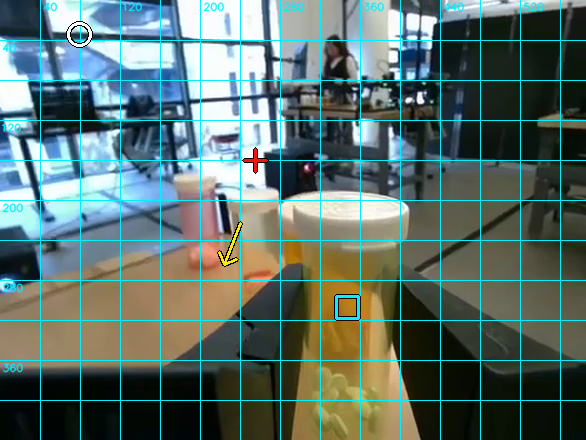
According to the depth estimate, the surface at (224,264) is 0.27 meters from the camera.
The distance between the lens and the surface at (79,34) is 3.96 meters.
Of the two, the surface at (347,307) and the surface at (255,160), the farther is the surface at (255,160).
